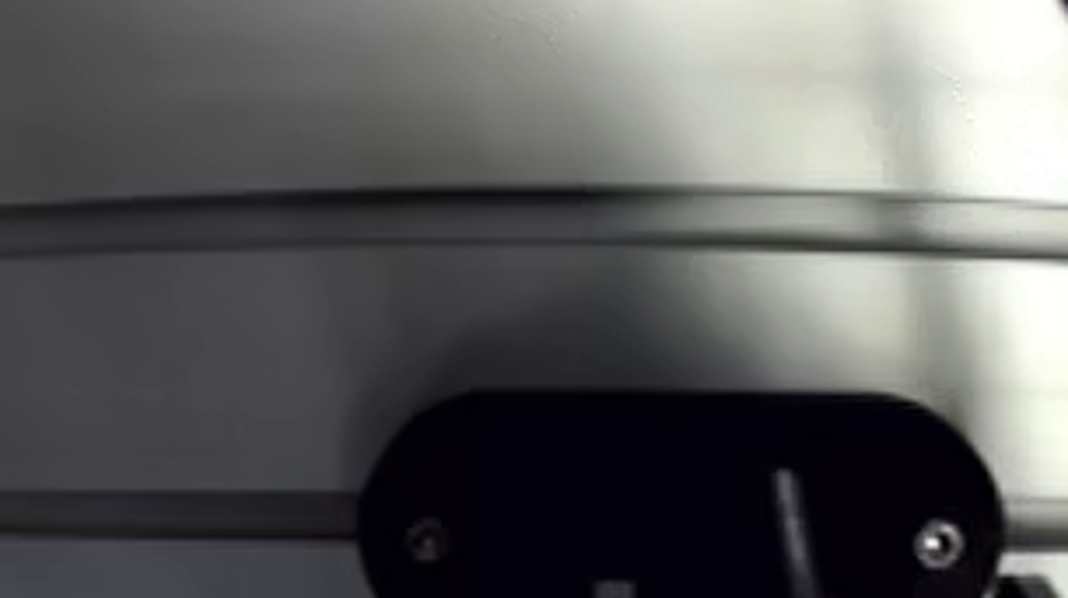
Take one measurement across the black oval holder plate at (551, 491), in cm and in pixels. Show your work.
Actual size ≈ 10.3 cm
Edge pixels: (358, 531), (999, 531)
Size in the image = 999 − 358 = 641 px
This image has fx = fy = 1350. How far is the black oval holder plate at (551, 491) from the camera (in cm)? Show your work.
Depth = focal length × actual size ÷ size in the image = 1350 × 10.3 ÷ 641 = 21.7 cm
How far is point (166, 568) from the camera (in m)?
0.226
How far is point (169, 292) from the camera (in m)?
0.211
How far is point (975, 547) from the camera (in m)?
0.212
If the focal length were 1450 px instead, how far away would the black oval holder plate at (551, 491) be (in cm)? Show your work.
Depth = focal length × actual size ÷ size in the image = 1450 × 10.3 ÷ 641 = 23.3 cm
